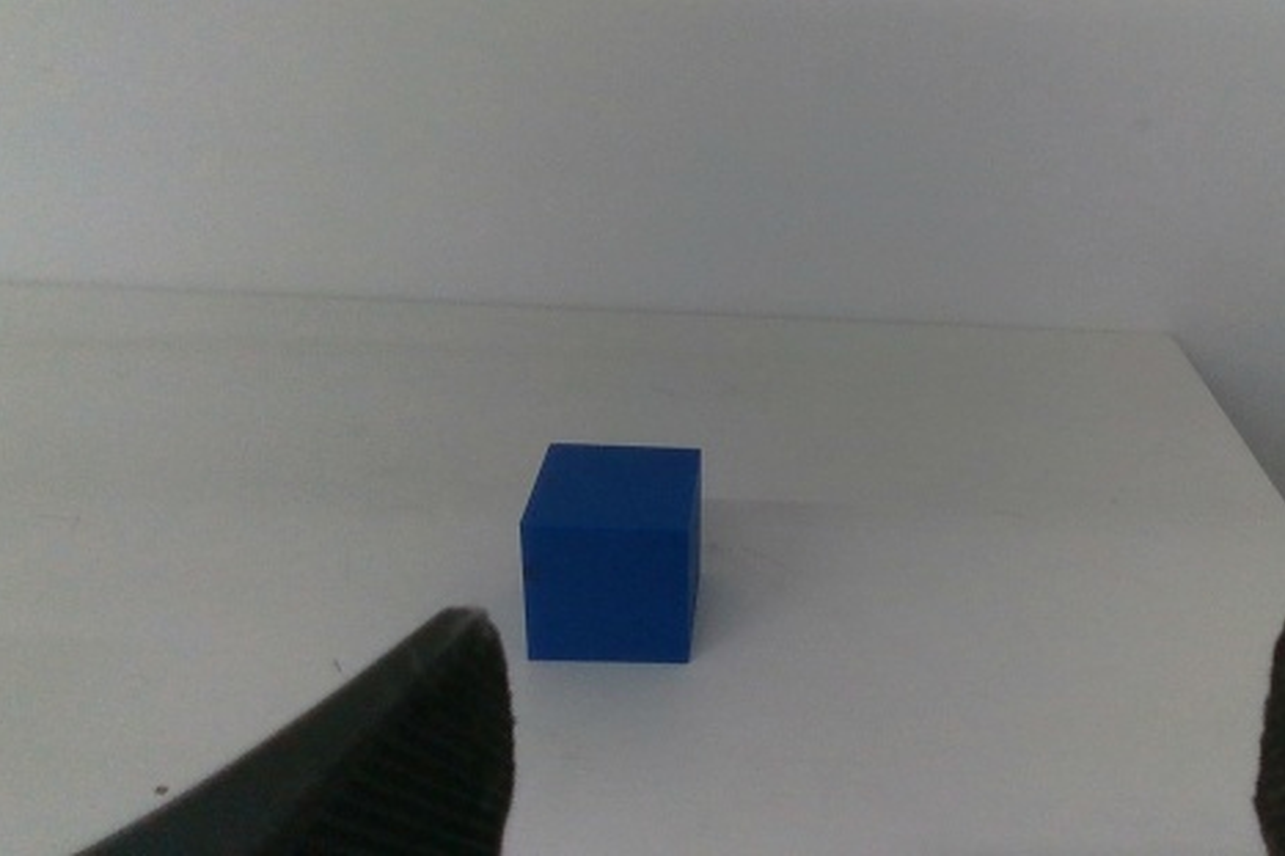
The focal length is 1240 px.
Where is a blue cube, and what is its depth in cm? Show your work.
Position in the image: (614, 554)
Edge pixels: (610, 447), (610, 661)
Size in pixels = 661 - 447 = 214 px
Actual size: about 6.9 cm
Distance = focal length * actual size / size in pixels = 1240 * 6.9 / 214 = 40.0 cm
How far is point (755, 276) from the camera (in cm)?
65.7
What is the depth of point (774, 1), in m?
0.60
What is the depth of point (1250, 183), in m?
0.64
